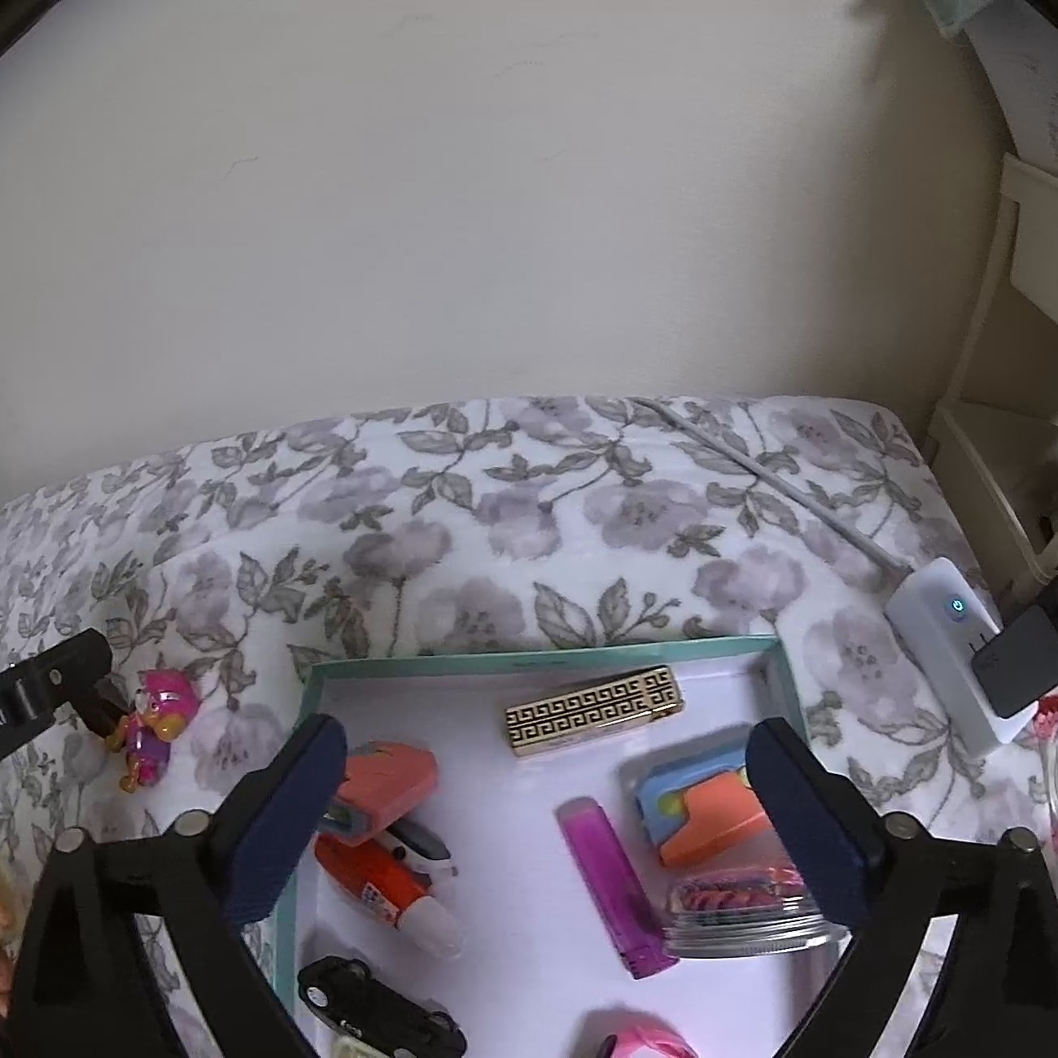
Prompt: Of the glue tube and the white power strip, how many sit further right in the photo than the white power strip: none or one?
Response: None

Prompt: To avoid crossing, the arm entering from the image's right edge should take which object, the magenta lighter or the white power strip?
Response: The white power strip

Prompt: Suppose a pointer is wrongly resting on the glue tube instead of the magenta lighter. To fix it, should it slide right or left in the picture?
Response: Right

Prompt: Suppose the jar gets bumped rightward in the photo. Does that move it toward the centre?
Response: No

Prompt: If a spotlight crossed the photo starting at the left edge, would it light the jar before or after lighting the centre?
Response: After

